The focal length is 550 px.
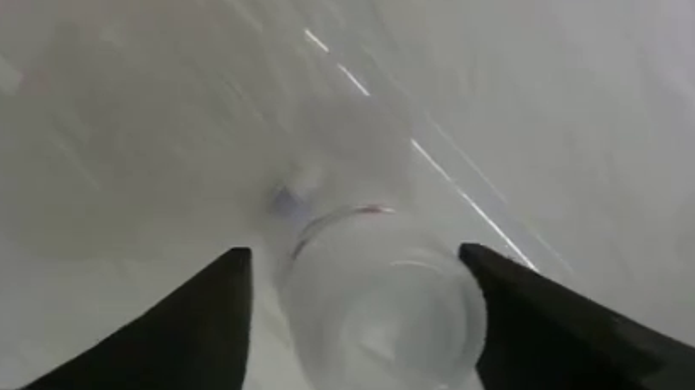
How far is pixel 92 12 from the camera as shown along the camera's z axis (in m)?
0.125

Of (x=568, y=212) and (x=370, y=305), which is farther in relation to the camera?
(x=568, y=212)

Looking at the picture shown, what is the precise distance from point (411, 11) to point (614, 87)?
2.38 inches

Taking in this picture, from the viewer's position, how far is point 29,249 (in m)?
0.132

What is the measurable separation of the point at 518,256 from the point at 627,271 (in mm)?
34

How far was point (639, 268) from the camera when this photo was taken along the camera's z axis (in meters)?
0.166

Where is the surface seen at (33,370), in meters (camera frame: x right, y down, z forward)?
(-0.080, 0.045, 0.138)

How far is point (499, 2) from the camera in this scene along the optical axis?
14.3 cm

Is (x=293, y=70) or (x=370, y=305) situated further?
(x=293, y=70)

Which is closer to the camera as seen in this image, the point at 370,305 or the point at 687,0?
the point at 370,305

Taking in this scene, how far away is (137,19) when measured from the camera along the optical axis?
0.127 metres

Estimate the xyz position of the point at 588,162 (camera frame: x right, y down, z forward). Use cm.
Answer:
(6.6, -0.9, 15.6)

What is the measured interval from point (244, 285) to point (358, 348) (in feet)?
0.070

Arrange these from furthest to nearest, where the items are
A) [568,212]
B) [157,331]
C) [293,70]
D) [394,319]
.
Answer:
[568,212] > [293,70] > [394,319] > [157,331]

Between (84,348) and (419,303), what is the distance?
0.311 feet

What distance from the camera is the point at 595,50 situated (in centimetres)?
15.1

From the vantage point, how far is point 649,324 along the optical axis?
17.0 cm

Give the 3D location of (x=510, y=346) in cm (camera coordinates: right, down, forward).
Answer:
(2.5, 2.3, 8.7)

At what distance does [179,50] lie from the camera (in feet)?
0.427

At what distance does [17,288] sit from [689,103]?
185mm

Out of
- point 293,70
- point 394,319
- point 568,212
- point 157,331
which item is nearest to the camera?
point 157,331

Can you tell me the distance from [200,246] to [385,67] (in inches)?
2.57

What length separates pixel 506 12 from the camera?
0.473ft
